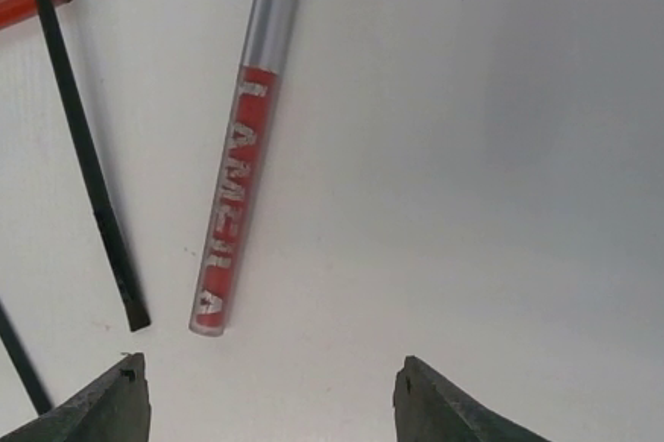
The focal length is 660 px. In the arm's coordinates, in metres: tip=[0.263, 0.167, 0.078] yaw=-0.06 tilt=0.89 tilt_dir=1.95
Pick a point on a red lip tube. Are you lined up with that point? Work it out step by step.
Red lip tube: pixel (6, 8)
Spot straight below the gripper: (380, 323)
Gap right in the image ≈ -0.160 m
Gap up in the image ≈ 0.121 m
Image right, in the arm's axes = (cos(yaw), sin(yaw)) = (cos(-0.06), sin(-0.06)) = (0.998, -0.060)
Image up, in the arm's axes = (-sin(yaw), cos(yaw)) = (0.060, 0.998)
Move = gap right × image right + gap up × image up = -0.160 × (0.998, -0.060) + 0.121 × (0.060, 0.998) = (-0.152, 0.130) m
New position = tip + move = (0.263, 0.167) + (-0.152, 0.130) = (0.111, 0.297) m
Distance to move = √((-0.152)² + 0.130²) = 0.200 m
Lined up (within 0.02 m)? 0.200 ≥ 0.02, so no
